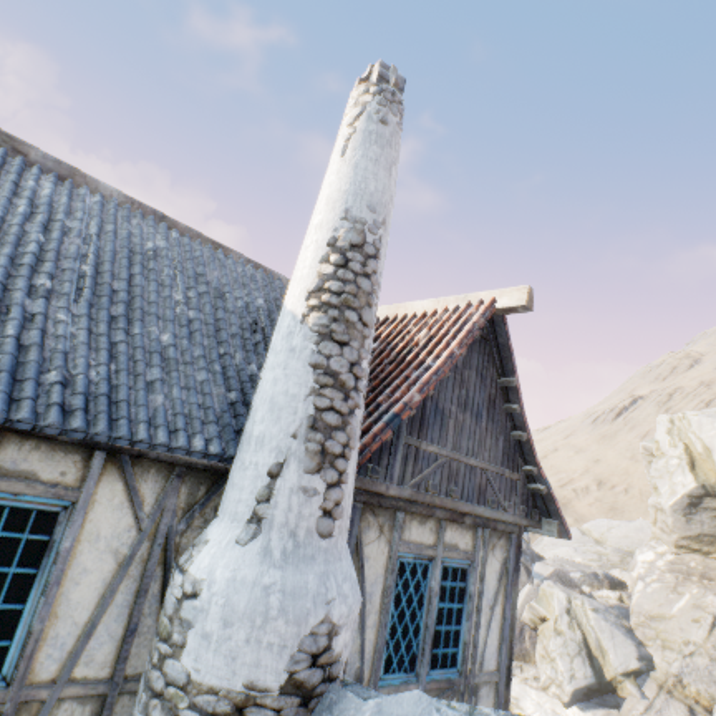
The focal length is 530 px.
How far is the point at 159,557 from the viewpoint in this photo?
5236 millimetres

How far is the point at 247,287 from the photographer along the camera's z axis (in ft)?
25.4

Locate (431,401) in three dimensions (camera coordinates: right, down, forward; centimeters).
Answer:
(94, 52, 690)

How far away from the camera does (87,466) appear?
4778 millimetres

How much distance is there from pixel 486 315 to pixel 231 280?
3677mm

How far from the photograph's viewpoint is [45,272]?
16.9 feet

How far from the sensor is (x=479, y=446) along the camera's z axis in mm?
7621

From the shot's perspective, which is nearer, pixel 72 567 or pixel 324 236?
pixel 72 567

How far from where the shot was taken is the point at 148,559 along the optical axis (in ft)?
16.9

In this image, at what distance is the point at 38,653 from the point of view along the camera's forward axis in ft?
14.9

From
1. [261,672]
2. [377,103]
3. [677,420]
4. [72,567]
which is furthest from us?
[677,420]

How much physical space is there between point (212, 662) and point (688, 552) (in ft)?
116

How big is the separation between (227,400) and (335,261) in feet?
6.33

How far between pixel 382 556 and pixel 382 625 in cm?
71

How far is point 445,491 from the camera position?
7.02 m

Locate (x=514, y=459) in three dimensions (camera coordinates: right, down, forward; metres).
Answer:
(2.36, 1.48, 8.25)

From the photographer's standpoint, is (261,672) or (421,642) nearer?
(261,672)

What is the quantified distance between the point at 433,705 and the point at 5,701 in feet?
10.6

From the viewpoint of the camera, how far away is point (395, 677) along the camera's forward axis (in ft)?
21.3

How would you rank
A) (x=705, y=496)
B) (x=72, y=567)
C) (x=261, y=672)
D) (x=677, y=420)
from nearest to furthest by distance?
1. (x=261, y=672)
2. (x=72, y=567)
3. (x=705, y=496)
4. (x=677, y=420)

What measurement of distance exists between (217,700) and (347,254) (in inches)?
154

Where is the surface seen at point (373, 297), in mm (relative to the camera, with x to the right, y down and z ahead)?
(168, -677, 5655)

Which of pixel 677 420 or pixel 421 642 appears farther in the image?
pixel 677 420
